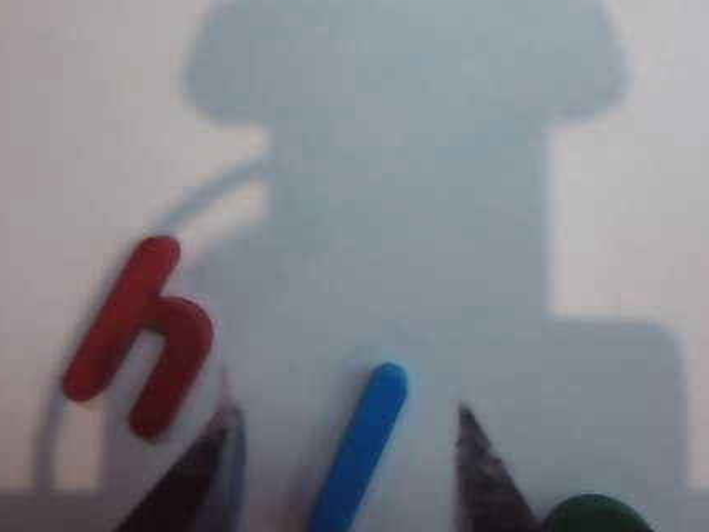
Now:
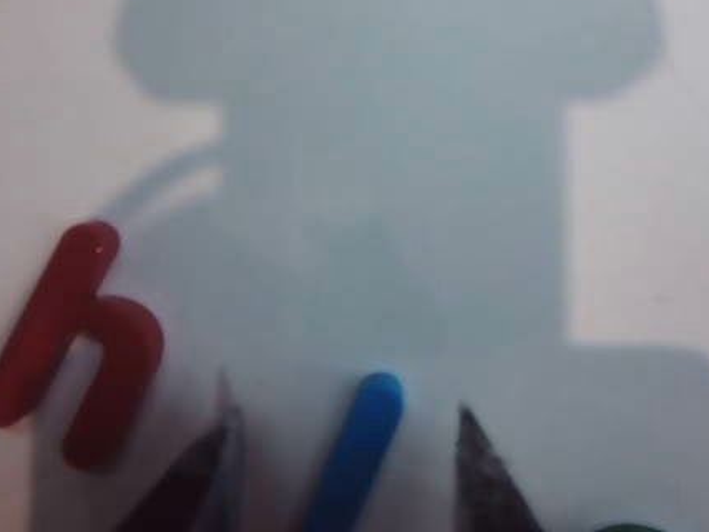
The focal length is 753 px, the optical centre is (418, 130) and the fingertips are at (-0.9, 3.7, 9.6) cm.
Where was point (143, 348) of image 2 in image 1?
[197, 340]
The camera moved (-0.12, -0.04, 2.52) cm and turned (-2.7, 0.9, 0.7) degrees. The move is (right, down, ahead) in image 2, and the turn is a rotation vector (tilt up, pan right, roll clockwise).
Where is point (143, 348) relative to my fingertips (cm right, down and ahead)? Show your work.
In image 1: (197, 340)
Lens distortion: small
Corrected for the turn = (197, 340) rotated by (2.7, -0.9, -0.7) degrees = (189, 306)
Disparity in x = 189 - 143 = 46 px
Pixels from centre = 189 - 418 = -229 px
Depth = (focal length × move right - pixels from centre × move ahead) / disparity = (753 × (-0.12) - (-229) × 2.52) / 46 = (-90.36 - (-577.08)) / 46 = 486.72 / 46 = 10.6 cm
Right of the camera = (x - centre x) × depth / focal length = (143 - 418) × 10.6 / 753 = -3.9 cm
Down from the camera = (y - centre y) × depth / focal length = (348 - 130) × 10.6 / 753 = 3.1 cm
From the fingertips = (right, down, depth) - fingertips = (-3.9, 3.1, 10.6) - (-0.9, 3.7, 9.6) = (-3.0, -0.6, 1.0) cm
Between the fingers? maybe
